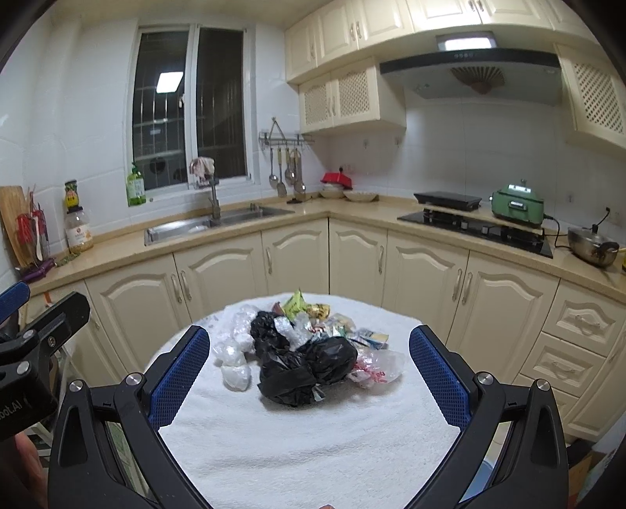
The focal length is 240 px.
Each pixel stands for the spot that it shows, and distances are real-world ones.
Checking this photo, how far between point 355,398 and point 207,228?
99.0 centimetres

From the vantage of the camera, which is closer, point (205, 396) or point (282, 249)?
point (205, 396)

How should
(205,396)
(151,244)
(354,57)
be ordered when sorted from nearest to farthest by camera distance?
(205,396), (151,244), (354,57)

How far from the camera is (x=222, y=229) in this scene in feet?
3.308

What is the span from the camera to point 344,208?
1.365 m

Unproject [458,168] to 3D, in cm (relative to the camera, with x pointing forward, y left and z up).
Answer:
(113.4, -87.9, 51.6)

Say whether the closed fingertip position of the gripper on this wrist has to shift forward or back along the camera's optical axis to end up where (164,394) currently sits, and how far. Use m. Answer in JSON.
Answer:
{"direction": "back", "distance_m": 0.069}

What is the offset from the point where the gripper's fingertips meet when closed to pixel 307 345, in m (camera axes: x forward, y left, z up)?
(0.212, 0.001, -0.094)

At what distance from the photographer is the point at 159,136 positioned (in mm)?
1216

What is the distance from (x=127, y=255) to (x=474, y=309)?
1.391 m

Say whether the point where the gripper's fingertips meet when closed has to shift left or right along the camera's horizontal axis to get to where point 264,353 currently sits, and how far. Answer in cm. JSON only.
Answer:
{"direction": "left", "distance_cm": 6.7}

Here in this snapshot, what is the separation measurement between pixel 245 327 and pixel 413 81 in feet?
4.424

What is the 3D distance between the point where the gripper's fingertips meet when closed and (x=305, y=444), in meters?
0.230

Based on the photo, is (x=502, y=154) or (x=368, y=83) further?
(x=368, y=83)

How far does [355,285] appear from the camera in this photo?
1.308 metres

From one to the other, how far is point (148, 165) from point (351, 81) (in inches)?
55.10

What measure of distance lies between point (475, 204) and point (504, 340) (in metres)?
0.612

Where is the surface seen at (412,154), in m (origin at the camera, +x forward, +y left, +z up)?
(1.351, -0.681, 0.664)

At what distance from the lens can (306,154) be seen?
5.929ft

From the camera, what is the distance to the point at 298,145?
174.6 cm

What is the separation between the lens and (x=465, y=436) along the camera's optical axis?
0.128 ft

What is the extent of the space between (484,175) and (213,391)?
149.4 centimetres

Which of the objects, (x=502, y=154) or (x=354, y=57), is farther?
(x=354, y=57)

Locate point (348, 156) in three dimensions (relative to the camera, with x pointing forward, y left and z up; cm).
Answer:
(177.3, -32.2, 79.4)

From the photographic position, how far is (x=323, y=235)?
135.2cm

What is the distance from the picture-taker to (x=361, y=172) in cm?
172.3

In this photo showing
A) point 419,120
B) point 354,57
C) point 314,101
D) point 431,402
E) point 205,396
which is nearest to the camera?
point 431,402
